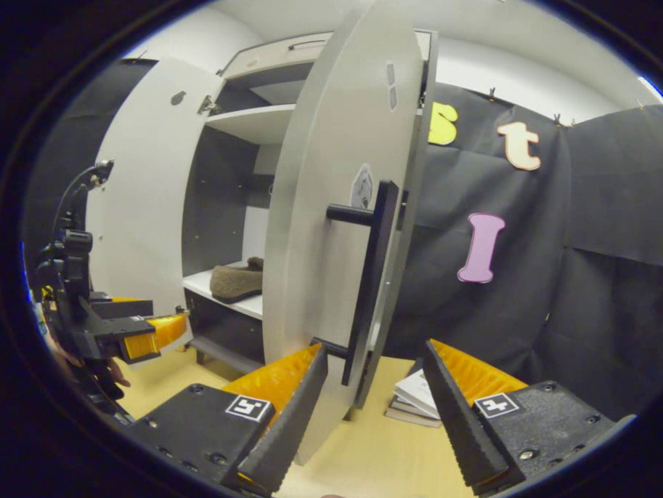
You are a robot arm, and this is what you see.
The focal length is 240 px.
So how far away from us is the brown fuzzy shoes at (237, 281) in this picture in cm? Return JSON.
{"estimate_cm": 44.8}
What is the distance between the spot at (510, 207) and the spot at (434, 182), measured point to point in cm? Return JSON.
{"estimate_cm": 31.1}
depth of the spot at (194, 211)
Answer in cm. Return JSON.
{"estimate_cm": 51.8}
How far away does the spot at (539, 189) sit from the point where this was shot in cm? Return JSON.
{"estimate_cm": 57.9}
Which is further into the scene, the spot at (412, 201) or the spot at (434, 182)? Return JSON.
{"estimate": "spot at (434, 182)"}
